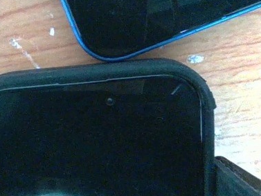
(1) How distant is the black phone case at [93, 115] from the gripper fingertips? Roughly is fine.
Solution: 3 cm
